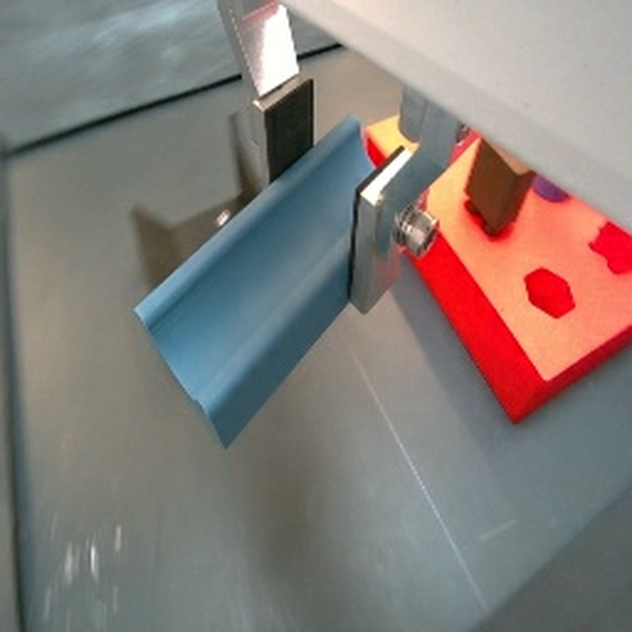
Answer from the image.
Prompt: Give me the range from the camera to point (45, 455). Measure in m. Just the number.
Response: 0.275

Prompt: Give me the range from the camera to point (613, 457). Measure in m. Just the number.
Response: 0.275

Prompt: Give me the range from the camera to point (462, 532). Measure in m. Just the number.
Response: 0.252

